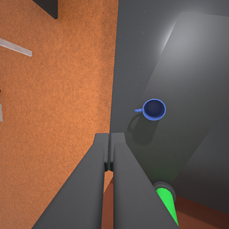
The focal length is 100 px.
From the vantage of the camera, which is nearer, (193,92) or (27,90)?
(193,92)

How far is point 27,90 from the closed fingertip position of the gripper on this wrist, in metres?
2.456

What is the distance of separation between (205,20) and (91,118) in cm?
127.6

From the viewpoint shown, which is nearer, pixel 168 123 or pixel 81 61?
pixel 168 123

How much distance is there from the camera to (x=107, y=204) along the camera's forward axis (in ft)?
1.660

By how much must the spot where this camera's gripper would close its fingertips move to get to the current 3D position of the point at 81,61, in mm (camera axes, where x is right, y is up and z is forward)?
(-441, 734, 1250)

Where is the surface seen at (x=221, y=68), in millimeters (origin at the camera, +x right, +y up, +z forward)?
(345, 149, 316)

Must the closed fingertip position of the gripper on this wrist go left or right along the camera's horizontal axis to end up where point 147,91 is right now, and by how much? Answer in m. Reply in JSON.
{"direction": "right", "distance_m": 0.142}

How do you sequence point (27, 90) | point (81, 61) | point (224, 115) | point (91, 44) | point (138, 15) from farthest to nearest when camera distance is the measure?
point (27, 90) > point (81, 61) > point (91, 44) > point (138, 15) > point (224, 115)

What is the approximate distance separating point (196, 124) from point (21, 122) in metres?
2.790

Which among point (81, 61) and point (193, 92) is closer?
point (193, 92)

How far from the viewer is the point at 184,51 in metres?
0.346

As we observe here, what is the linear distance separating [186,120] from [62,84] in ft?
5.327

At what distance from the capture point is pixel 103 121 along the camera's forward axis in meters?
1.309

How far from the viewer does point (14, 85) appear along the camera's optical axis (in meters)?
1.989

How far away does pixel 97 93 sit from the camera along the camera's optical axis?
50.80 inches

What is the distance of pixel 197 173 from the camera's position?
37.5 cm

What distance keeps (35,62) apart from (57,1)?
0.934 metres

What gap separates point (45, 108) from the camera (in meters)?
1.714

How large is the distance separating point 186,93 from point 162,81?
94mm

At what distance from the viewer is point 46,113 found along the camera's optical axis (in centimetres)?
171.5

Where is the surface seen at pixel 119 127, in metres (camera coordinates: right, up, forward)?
(0.023, -0.064, 0.474)

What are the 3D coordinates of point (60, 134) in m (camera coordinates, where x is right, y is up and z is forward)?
(-0.909, -0.333, 1.648)

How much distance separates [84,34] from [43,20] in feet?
2.741

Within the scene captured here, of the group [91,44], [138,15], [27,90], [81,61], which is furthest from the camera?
[27,90]

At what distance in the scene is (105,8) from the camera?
1.125 meters
